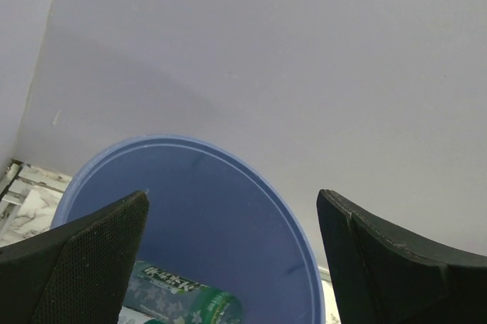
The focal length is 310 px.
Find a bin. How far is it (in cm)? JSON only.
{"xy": [248, 218], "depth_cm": 36.7}
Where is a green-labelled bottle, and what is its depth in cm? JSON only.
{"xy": [181, 296], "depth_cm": 32.9}
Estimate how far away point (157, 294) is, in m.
0.34
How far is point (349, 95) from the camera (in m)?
0.43
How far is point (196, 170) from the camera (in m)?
0.34
